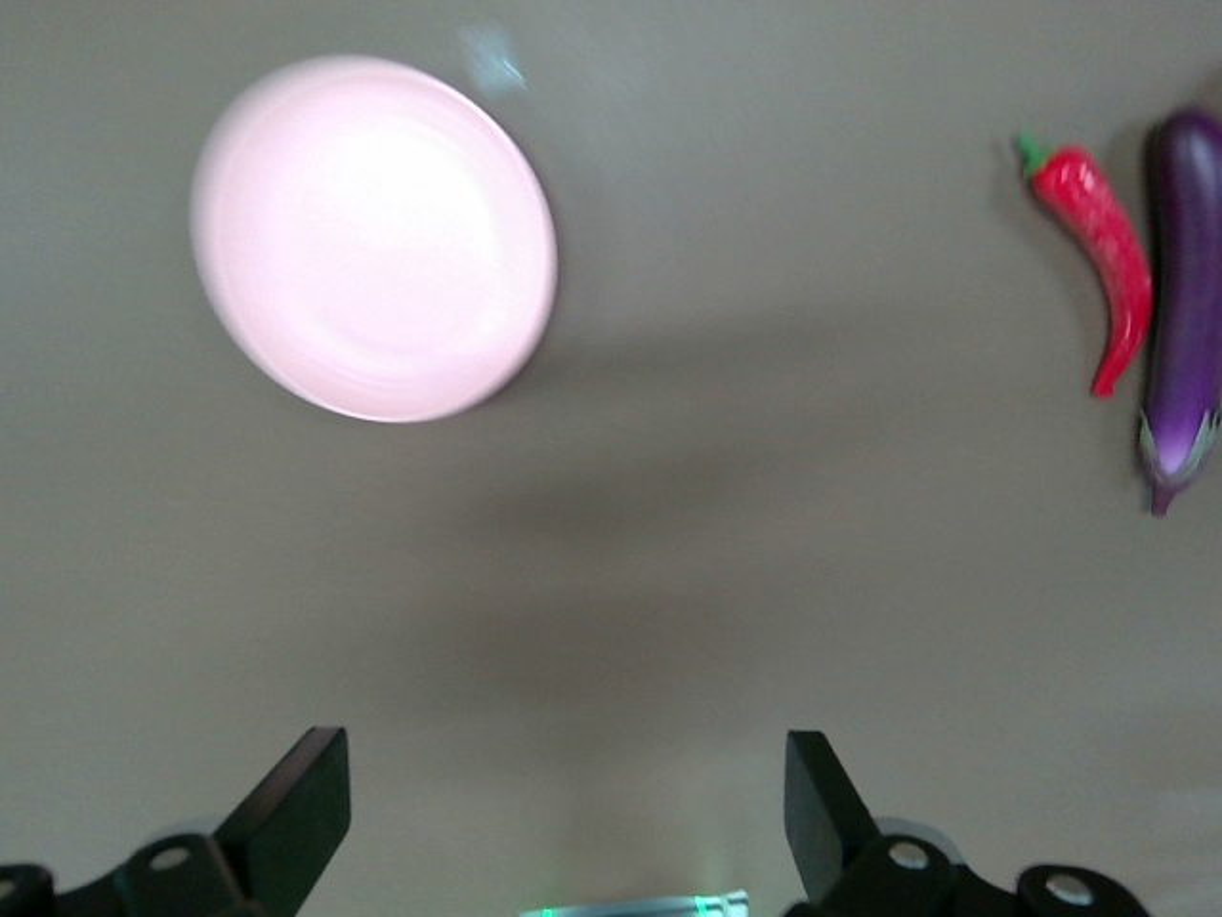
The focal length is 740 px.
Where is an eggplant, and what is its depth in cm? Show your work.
Pixel: (1186, 151)
Edges: (1177, 494), (1191, 108)
Span in pixels = sqrt((1191 - 1177)^2 + (494 - 108)^2) = 386 px
True span: about 22.8 cm
Distance from the camera = focal length * true span / span in pixels = 740 * 22.8 / 386 = 43.7 cm
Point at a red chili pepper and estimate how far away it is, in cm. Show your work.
Pixel: (1066, 180)
Edges: (1064, 148), (1131, 362)
Span in pixels = sqrt((1131 - 1064)^2 + (362 - 148)^2) = 224 px
True span: about 13.6 cm
Distance from the camera = focal length * true span / span in pixels = 740 * 13.6 / 224 = 44.9 cm
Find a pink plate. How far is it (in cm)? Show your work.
Pixel: (371, 220)
Edges: (193, 239), (552, 239)
Span in pixels = 552 - 193 = 359 px
True span: about 20.3 cm
Distance from the camera = focal length * true span / span in pixels = 740 * 20.3 / 359 = 41.8 cm
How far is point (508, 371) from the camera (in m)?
0.45
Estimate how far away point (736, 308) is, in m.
0.46
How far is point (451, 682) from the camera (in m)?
0.55
